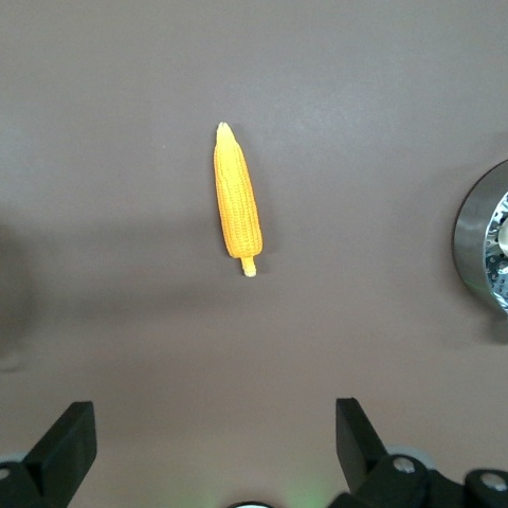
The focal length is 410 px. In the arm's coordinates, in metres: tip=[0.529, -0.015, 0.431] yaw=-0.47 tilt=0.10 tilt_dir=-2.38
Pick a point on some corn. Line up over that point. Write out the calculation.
Corn: at (242, 233)
Spot straight below the gripper: (242, 239)
Error right in the picture ≈ 0.000 m
Error up in the picture ≈ 0.008 m
Picture right, in the arm's axes = (cos(yaw), sin(yaw)) = (cos(-0.47), sin(-0.47)) = (0.892, -0.453)
Picture up, in the arm's axes = (-sin(yaw), cos(yaw)) = (0.453, 0.892)
Move = error right × picture right + error up × picture up = 0.000 × (0.892, -0.453) + 0.008 × (0.453, 0.892) = (0.004, 0.007) m
Target = tip + move = (0.529, -0.015) + (0.004, 0.007) = (0.533, -0.008) m
Distance to move = √(0.004² + 0.007²) = 0.008 m
Lined up to begin with (within 0.02 m)? 0.008 < 0.02, so yes
